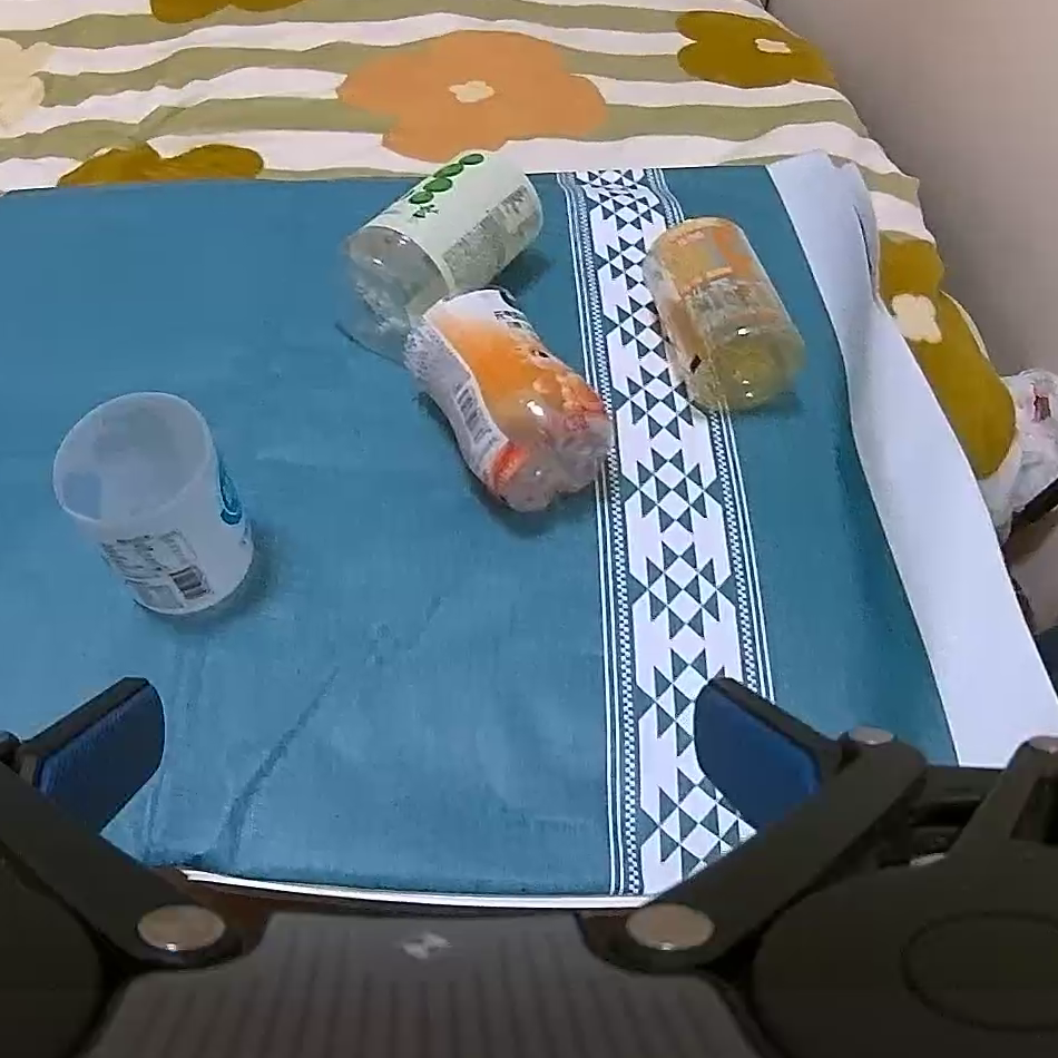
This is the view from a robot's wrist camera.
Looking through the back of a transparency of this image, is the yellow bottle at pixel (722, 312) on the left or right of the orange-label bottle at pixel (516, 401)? left
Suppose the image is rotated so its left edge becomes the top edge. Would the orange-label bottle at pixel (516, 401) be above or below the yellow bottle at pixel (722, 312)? above
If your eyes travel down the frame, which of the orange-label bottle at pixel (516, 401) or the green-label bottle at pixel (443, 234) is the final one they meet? the orange-label bottle
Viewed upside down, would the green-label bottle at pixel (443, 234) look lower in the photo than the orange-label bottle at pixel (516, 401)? yes
